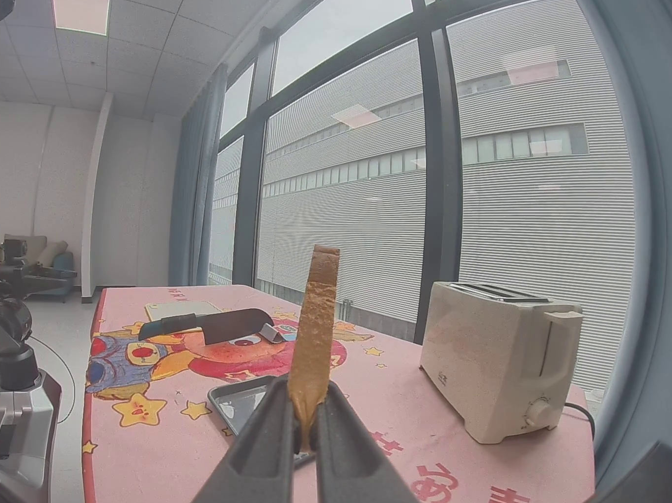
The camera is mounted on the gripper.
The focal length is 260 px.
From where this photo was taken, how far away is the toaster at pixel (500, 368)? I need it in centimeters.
The depth is 20.7 cm.
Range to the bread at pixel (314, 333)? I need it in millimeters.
The bread at pixel (314, 333) sits about 84 mm away.
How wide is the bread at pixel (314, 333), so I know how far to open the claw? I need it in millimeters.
Roughly 12 mm.
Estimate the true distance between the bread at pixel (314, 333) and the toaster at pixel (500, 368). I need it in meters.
Somewhere around 0.249 m.
